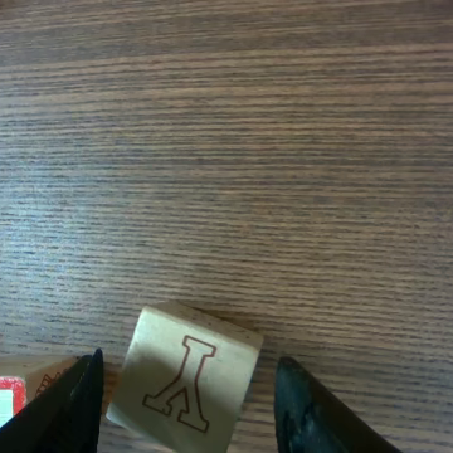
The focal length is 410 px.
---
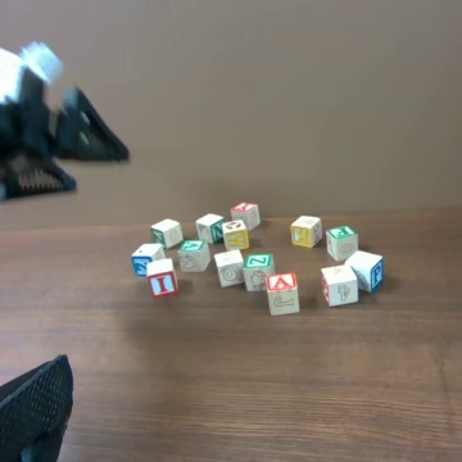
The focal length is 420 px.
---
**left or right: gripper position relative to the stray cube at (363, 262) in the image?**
Left

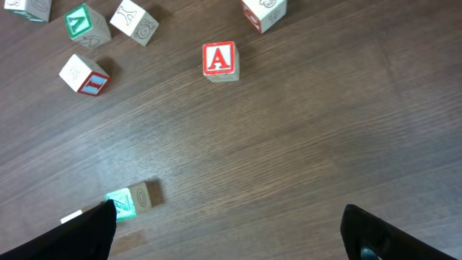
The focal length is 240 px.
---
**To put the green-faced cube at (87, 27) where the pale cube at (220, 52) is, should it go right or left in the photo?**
Right

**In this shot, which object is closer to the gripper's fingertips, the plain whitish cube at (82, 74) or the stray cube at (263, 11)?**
The stray cube

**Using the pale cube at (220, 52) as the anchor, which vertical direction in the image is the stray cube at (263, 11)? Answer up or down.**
Up

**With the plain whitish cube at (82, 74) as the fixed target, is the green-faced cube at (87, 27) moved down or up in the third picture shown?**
Down

